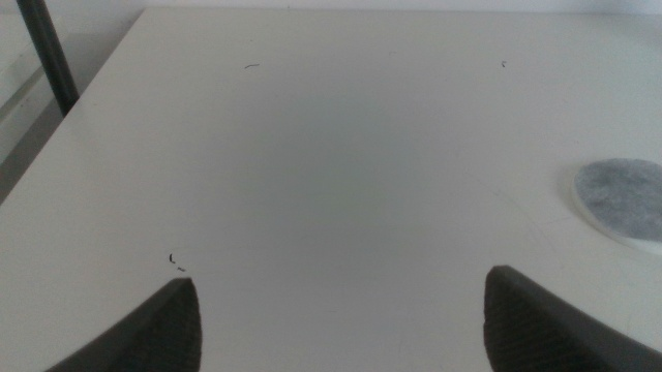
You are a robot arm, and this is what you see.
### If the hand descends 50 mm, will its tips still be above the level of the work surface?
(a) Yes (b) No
a

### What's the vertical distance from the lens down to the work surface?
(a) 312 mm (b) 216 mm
b

